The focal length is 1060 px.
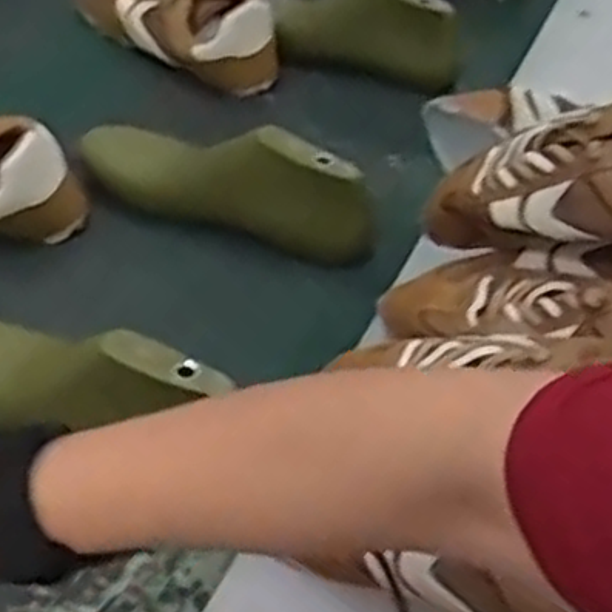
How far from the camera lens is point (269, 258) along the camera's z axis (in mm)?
838

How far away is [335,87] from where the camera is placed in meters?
1.047

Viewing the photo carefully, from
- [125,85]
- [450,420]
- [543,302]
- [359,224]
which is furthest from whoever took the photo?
[125,85]

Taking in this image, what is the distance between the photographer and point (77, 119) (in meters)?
1.072

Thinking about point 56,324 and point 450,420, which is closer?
point 450,420

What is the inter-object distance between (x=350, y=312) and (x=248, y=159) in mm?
139

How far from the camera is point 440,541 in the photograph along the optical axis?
0.347 m

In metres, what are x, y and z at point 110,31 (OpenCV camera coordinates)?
(-0.190, -0.267, 1.078)

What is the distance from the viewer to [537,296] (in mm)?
637

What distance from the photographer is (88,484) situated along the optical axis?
388mm

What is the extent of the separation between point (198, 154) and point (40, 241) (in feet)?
0.473

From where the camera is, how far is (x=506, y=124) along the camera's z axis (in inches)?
29.82

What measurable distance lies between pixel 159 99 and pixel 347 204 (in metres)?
0.275

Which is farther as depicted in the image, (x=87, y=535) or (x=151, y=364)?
(x=151, y=364)

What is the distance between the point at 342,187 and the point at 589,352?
318mm

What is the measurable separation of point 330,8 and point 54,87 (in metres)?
0.298

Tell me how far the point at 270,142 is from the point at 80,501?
46.0 centimetres

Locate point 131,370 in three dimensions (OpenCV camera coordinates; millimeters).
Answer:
(-103, 39, 644)

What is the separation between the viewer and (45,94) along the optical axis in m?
1.122

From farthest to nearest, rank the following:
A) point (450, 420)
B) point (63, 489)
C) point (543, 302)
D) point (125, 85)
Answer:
point (125, 85) → point (543, 302) → point (63, 489) → point (450, 420)

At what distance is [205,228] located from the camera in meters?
0.852

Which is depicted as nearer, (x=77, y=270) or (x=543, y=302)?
(x=543, y=302)

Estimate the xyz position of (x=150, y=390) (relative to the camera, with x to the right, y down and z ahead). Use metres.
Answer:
(-0.093, 0.051, 0.646)
